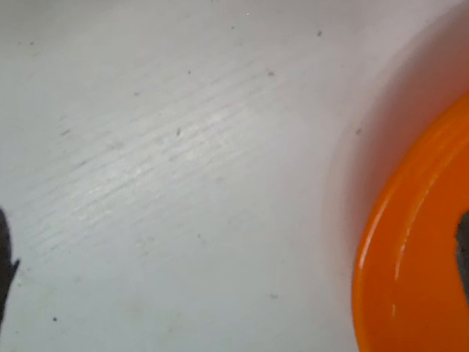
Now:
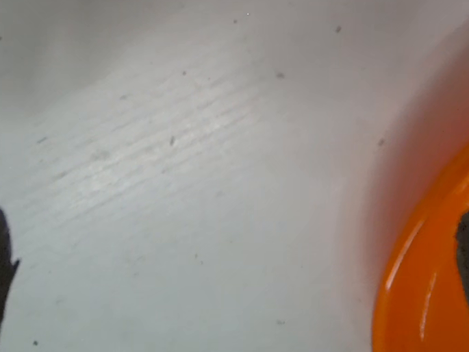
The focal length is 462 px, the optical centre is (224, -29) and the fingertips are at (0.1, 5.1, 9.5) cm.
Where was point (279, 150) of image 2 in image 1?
[271, 139]
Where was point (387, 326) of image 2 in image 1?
[365, 293]
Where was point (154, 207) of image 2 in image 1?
[162, 191]
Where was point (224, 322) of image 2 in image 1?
[224, 297]
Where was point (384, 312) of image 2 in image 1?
[360, 287]
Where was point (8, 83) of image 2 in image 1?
[36, 82]
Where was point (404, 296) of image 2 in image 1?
[376, 271]
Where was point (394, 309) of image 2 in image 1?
[370, 278]
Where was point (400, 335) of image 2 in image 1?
[376, 302]
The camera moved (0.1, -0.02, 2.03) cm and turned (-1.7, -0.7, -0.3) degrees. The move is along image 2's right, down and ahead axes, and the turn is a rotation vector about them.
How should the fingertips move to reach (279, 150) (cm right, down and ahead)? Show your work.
In image 1: (271, 139)
Lens distortion: small
Corrected for the turn = (271, 139) rotated by (1.7, 0.7, 0.3) degrees = (275, 124)
Shift in y = 124 − 150 = -26 px
Pixels from centre = 124 − (-29) = 153 px
Depth = (focal length × move down − pixels from centre × move ahead) / shift = (462 × (-0.02) − 153 × 2.03) / (-26) = (-9.24 − 310.59) / (-26) = -319.83 / (-26) = 12.3 cm
Right of the camera ≈ 1.5 cm
Down from the camera ≈ 4.4 cm
Offset = (right, down, depth) − fingertips = (1.5, 4.4, 12.3) − (0.1, 5.1, 9.5) = (1.4, -0.7, 2.8) cm
Would the fingertips close on that exact spot? no
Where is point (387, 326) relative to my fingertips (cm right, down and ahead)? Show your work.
In image 1: (365, 293)
Lens distortion: small
Corrected for the turn = (365, 293) rotated by (1.7, 0.7, 0.3) degrees = (367, 275)
Shift in y = 275 − 326 = -51 px
Pixels from centre = 275 − (-29) = 304 px
Depth = (focal length × move down − pixels from centre × move ahead) / shift = (462 × (-0.02) − 304 × 2.03) / (-51) = (-9.24 − 617.12) / (-51) = -626.36 / (-51) = 12.3 cm
Right of the camera ≈ 4.3 cm
Down from the camera ≈ 8.8 cm
Offset = (right, down, depth) − fingertips = (4.3, 8.8, 12.3) − (0.1, 5.1, 9.5) = (4.2, 3.7, 2.8) cm
Would the fingertips close on that exact spot? no
